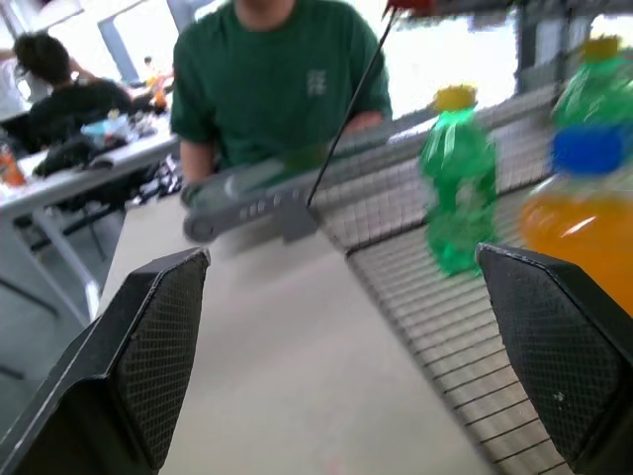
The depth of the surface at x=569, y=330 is 6.6 cm.
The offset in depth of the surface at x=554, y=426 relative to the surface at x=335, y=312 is -26.9 cm.
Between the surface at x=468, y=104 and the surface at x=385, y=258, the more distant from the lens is the surface at x=385, y=258.
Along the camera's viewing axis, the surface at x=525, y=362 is 8.0 cm out.
